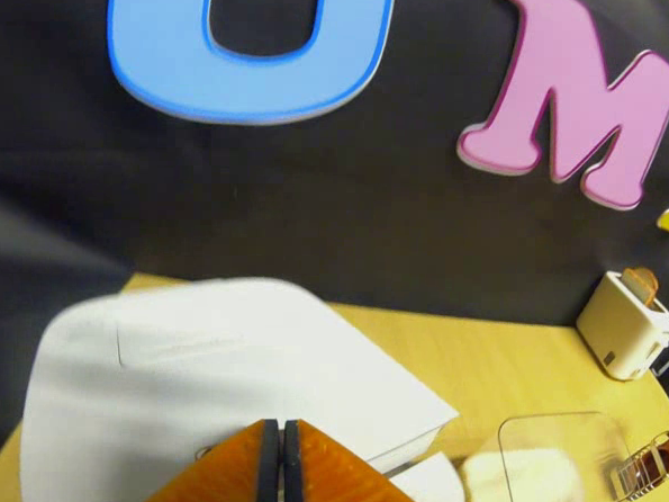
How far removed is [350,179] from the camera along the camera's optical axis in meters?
0.415

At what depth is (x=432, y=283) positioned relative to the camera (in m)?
0.556

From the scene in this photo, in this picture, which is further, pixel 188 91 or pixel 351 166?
pixel 351 166

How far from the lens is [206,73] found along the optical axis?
1.023 feet

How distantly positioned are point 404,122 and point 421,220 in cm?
15.2

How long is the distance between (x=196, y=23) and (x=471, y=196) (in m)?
0.387

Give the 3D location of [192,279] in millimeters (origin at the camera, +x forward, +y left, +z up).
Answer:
(539, 224, -50)

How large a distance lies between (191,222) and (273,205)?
11.6 centimetres

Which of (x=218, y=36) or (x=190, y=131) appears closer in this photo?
(x=218, y=36)

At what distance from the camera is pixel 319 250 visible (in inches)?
19.56

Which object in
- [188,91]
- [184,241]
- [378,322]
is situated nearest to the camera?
[188,91]

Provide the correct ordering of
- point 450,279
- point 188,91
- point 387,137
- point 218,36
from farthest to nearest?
point 450,279 → point 387,137 → point 188,91 → point 218,36

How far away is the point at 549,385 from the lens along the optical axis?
0.525 metres

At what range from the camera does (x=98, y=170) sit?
1.225ft

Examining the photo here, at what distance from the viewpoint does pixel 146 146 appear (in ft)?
1.189

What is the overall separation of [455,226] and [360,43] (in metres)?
0.289

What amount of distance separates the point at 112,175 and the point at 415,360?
533 mm

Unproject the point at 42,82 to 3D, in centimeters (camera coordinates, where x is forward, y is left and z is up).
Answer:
(27.8, 33.2, 24.2)

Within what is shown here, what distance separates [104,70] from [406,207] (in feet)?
1.329

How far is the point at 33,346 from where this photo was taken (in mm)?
479

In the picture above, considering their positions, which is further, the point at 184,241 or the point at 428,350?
the point at 428,350

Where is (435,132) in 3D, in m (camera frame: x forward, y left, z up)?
(0.373, -0.115, 0.150)

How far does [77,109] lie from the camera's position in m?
0.313
